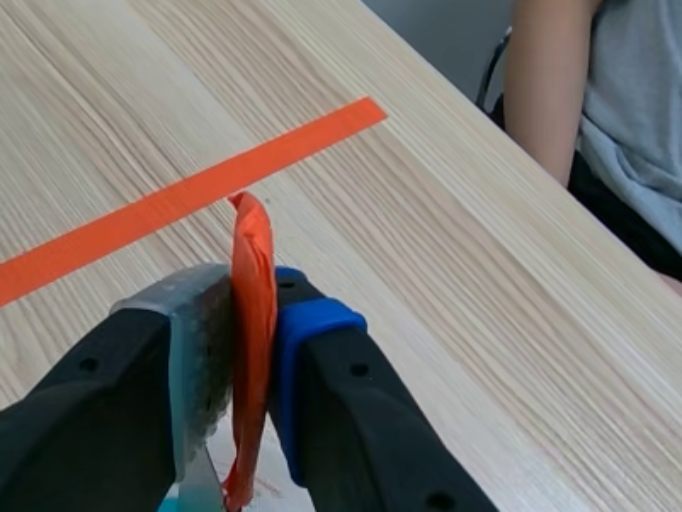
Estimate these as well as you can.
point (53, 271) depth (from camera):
300 millimetres
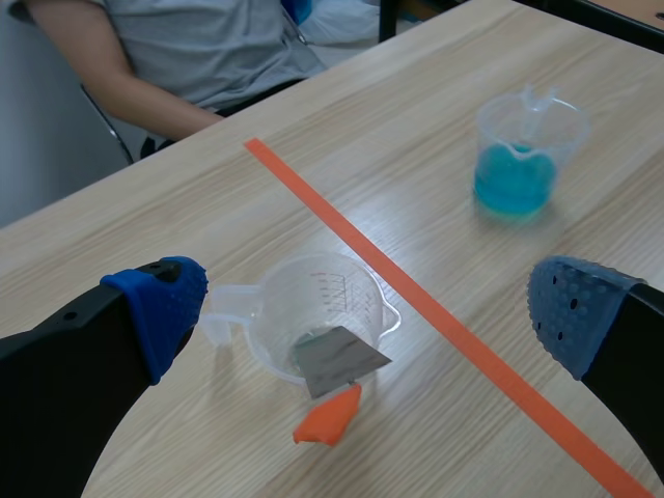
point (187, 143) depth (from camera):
513 millimetres
